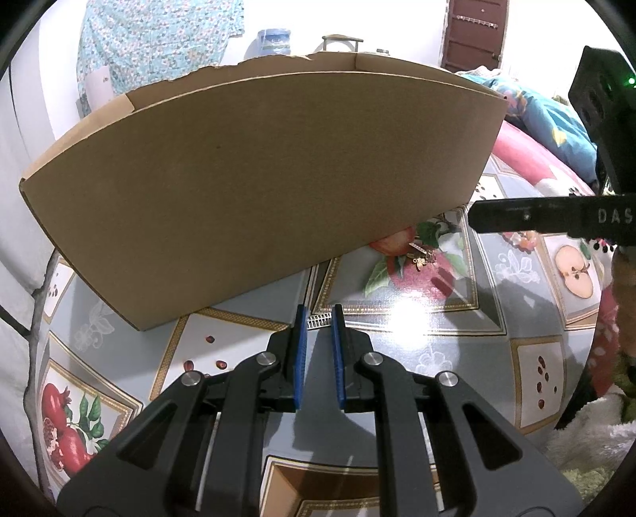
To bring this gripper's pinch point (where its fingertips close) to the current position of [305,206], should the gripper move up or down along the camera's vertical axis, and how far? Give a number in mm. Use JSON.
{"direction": "up", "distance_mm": 57}

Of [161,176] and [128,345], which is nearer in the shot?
[161,176]

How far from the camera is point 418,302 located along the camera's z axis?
0.14m

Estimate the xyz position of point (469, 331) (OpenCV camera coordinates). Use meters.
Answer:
(0.092, 0.047, 0.124)

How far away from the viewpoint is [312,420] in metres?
0.10

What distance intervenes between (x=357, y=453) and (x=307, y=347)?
0.203 ft

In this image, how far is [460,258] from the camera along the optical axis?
162mm

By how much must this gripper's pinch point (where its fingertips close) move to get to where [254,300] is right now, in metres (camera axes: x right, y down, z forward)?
(-0.038, -0.007, 0.008)

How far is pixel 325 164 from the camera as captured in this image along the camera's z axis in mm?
98

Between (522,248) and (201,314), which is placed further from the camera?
(522,248)

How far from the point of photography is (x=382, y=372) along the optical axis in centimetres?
7.2

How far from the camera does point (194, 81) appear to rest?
18.9 centimetres

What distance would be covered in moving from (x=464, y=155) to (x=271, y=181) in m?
0.14

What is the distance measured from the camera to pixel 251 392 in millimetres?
63

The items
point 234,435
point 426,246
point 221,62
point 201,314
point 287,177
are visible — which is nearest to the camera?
point 234,435

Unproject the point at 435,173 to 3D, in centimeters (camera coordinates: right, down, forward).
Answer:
(7.7, -5.3, 14.3)

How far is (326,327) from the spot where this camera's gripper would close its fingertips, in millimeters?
6

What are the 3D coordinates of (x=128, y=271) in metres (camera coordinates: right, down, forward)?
(-0.086, 0.008, 0.085)

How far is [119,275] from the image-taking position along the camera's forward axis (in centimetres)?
8.3

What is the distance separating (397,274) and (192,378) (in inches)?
5.12

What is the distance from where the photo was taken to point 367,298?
14.0 cm

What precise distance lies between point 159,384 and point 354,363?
4.23 inches

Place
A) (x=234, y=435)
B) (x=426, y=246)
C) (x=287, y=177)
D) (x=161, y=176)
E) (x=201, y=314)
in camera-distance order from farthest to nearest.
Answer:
(x=426, y=246), (x=201, y=314), (x=287, y=177), (x=161, y=176), (x=234, y=435)

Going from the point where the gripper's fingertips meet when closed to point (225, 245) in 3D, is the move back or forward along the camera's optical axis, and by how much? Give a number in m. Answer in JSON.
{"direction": "back", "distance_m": 0.026}

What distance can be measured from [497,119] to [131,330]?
0.984 ft

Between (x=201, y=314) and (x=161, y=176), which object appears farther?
(x=201, y=314)

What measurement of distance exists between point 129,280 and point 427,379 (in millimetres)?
131
